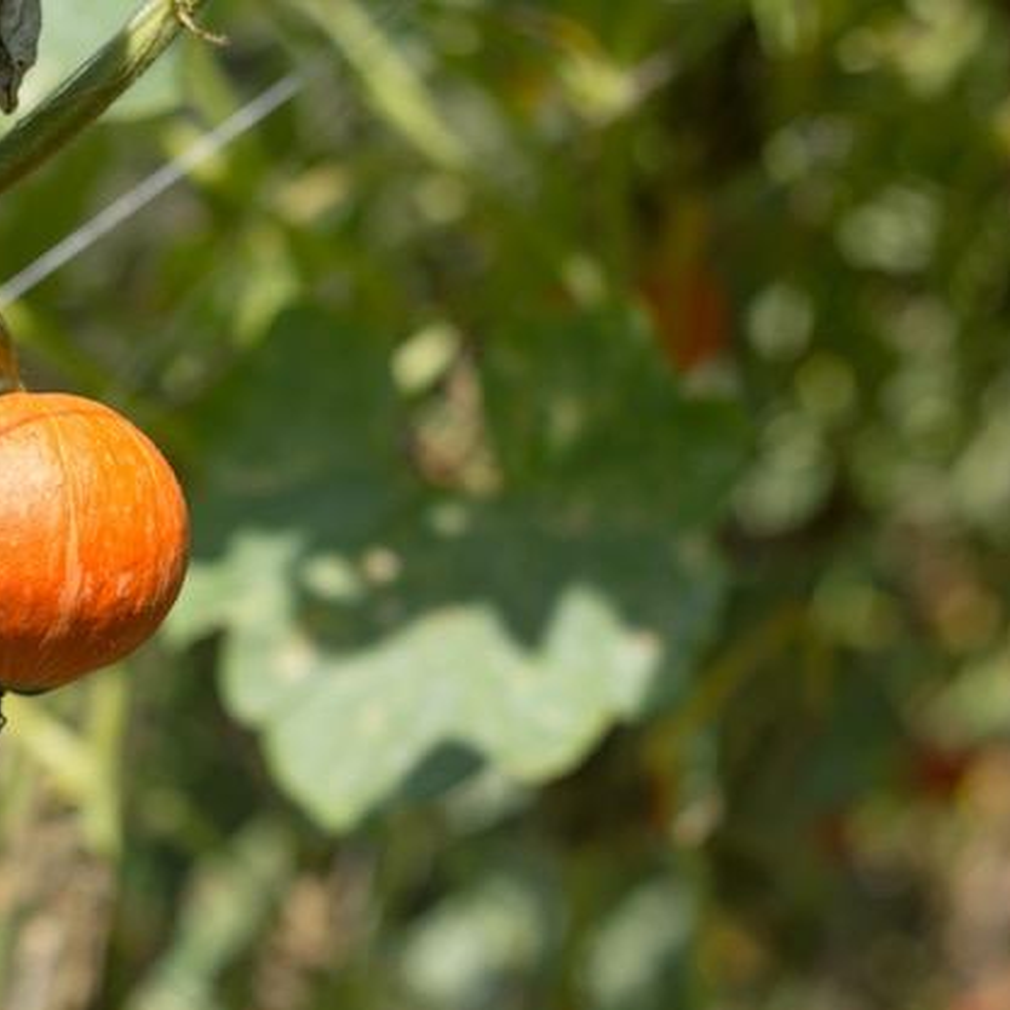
Q: what is distance of the large leaf @ (x=451, y=577) to the camera
A. 149 centimeters
B. 84 centimeters
A: A
Q: Compute the depth of the spot at (x=427, y=681) in camera coordinates.
A. 201 centimeters
B. 102 centimeters
C. 143 centimeters
A: C
Q: Depth check: which is nearer the camera, the spot at (x=534, y=618) or the orange pumpkin?
A. the orange pumpkin
B. the spot at (x=534, y=618)
A: A
Q: Could you estimate how far the spot at (x=686, y=836) is from the camera?
A. 179 centimeters
B. 107 centimeters
A: A
Q: How much distance separates the camera from the spot at (x=689, y=776)?
A. 88 centimeters
B. 181 centimeters
A: B
